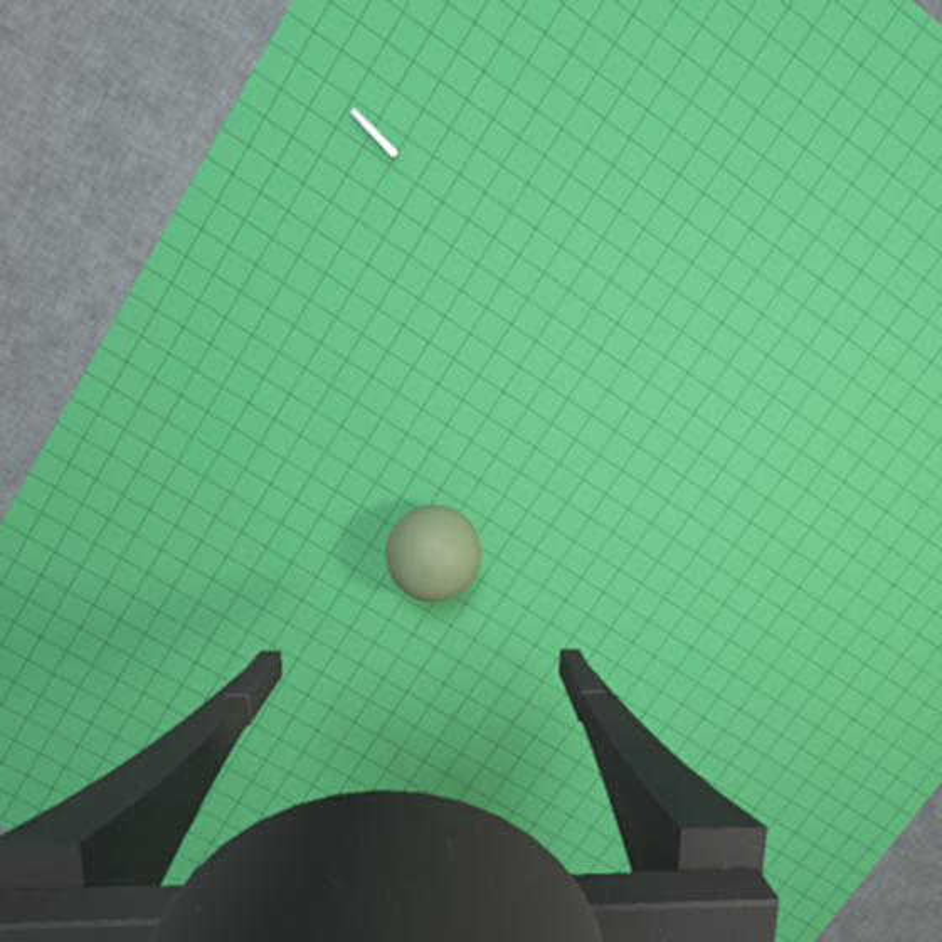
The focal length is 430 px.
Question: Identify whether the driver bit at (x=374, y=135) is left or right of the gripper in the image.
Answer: Left.

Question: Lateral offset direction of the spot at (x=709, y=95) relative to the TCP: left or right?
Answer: Right.

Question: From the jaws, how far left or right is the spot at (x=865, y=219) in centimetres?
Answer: Right 31.5 cm.

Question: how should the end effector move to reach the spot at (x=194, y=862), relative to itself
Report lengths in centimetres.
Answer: Left 20.4 cm; down 27.3 cm; forward 17.4 cm.

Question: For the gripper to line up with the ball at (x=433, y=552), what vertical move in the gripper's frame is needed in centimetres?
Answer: Up 0.8 cm.

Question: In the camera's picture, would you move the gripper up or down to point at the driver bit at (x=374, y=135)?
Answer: Up.

